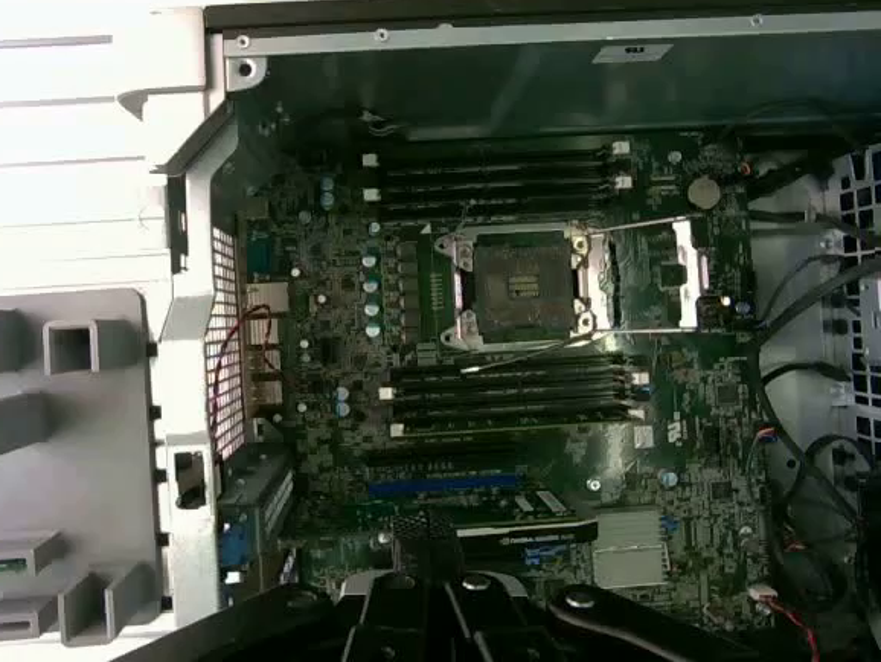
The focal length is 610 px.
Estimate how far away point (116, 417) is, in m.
0.37
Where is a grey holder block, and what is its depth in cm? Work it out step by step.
Location: (96, 345)
Edges: (45, 348), (136, 343)
Span in pixels = √((136 − 45)² + (348 − 343)²) = 91 px
Physical span ≈ 5.3 cm
Distance = focal length × physical span ÷ span in pixels = 610 × 5.3 ÷ 91 = 35.5 cm
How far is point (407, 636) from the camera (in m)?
0.09
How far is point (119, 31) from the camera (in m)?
0.22
